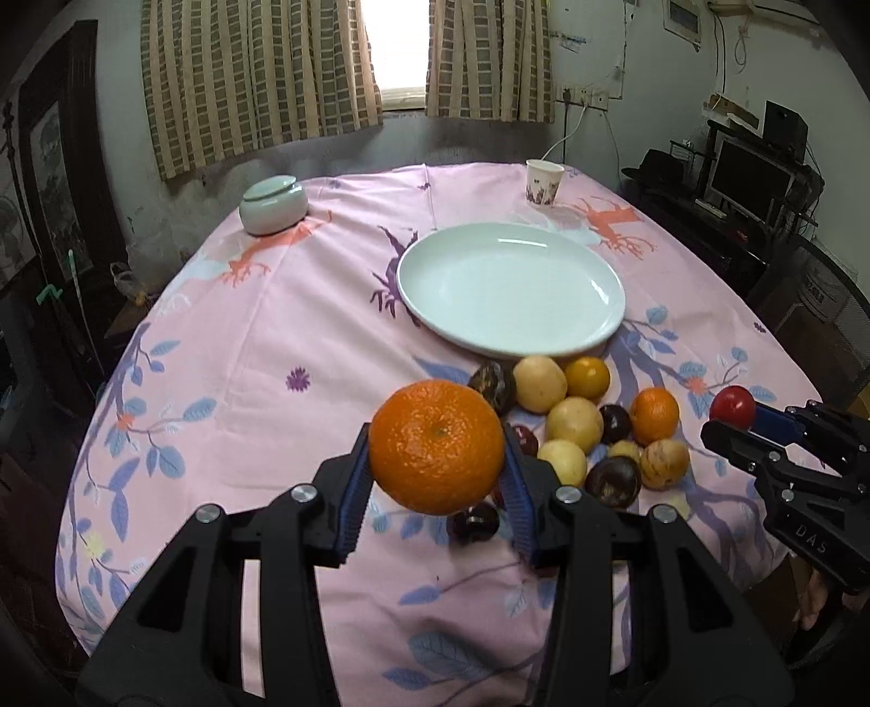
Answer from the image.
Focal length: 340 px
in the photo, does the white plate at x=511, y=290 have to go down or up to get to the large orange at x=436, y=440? Down.
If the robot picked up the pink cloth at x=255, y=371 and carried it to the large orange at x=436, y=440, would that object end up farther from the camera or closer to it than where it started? Closer.
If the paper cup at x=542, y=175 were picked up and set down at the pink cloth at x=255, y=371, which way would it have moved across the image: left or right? Left.
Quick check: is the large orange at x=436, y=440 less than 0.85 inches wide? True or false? False.
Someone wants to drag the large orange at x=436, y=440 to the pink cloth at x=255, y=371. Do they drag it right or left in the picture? Left.
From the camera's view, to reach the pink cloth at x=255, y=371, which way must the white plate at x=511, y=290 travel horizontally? Left.
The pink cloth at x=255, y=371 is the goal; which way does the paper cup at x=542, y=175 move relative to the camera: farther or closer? Closer.
